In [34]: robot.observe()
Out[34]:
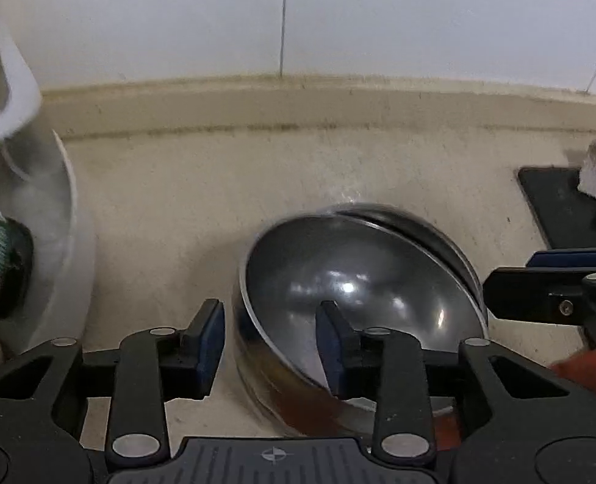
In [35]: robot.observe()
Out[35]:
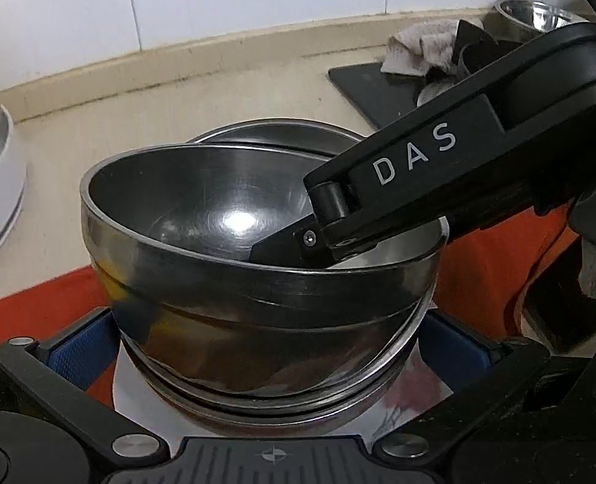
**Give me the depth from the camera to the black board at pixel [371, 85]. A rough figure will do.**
Depth: 0.48m.

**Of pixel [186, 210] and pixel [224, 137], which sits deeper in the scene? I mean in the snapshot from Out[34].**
My answer is pixel [224, 137].

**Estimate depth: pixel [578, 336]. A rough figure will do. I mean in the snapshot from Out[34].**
0.28m from the camera.

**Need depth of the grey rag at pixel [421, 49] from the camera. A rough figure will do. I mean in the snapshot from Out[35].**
The grey rag at pixel [421, 49] sits about 0.47m away.

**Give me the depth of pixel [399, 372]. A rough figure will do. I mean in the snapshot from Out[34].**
Depth: 0.09m.

